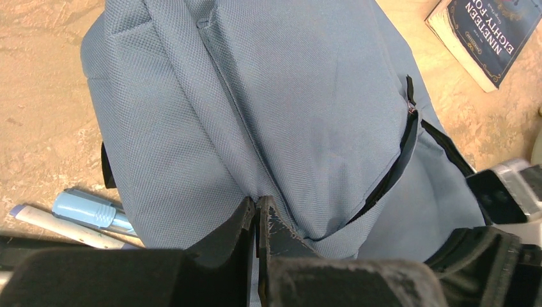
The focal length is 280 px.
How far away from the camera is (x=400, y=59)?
0.32m

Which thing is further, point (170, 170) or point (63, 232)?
point (63, 232)

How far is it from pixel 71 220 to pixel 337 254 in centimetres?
22.8

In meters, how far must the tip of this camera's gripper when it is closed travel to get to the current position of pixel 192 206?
0.04

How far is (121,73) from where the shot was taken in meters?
0.14

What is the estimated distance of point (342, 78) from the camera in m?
0.19

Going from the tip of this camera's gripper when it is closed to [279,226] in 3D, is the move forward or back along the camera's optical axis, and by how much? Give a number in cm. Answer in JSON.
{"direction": "back", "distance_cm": 4.8}

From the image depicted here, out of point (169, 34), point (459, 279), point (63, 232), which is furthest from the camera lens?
point (63, 232)

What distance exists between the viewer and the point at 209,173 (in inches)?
5.90

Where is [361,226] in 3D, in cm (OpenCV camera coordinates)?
(5.6, 4.5, 17.7)

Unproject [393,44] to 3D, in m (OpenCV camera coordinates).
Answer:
(0.136, -0.129, 0.314)

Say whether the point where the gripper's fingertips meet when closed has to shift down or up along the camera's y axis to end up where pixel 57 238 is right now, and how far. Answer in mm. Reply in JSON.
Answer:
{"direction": "down", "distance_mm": 48}

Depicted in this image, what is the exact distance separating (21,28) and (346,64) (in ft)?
0.96

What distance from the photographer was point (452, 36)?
0.37m

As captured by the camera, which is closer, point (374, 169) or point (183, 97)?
point (183, 97)

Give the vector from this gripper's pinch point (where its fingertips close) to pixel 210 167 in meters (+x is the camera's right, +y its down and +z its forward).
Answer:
(-0.027, -0.019, 0.001)

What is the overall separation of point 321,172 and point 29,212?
0.25m

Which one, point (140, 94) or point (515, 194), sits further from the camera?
point (515, 194)

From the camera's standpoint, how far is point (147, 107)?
0.14 metres

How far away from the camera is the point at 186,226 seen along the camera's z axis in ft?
0.49

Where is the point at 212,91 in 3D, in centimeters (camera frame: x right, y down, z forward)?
(-3.2, -3.3, 13.9)

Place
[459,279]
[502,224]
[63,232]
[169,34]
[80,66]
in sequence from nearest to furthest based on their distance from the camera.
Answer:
[169,34]
[459,279]
[502,224]
[63,232]
[80,66]

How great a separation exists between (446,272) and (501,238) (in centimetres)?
3.9

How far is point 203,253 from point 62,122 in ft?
0.85

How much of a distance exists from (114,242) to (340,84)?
9.48 inches

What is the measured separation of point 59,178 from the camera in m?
0.25

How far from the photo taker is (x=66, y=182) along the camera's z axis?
24.9 centimetres
